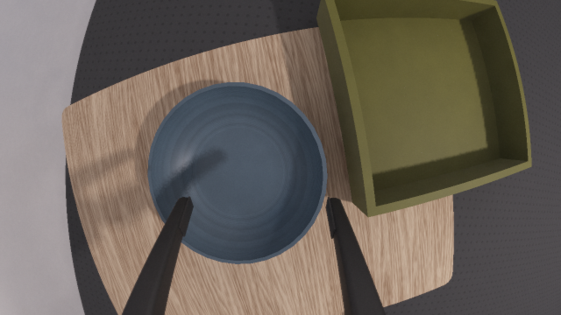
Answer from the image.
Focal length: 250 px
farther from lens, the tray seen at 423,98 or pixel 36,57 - Pixel 36,57
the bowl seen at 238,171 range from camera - 0.206 meters
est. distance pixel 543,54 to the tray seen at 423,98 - 0.246 meters
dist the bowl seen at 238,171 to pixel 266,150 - 0.029 meters
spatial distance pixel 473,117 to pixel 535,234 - 0.208 meters
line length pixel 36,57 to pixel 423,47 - 2.261 meters
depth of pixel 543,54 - 0.191 meters
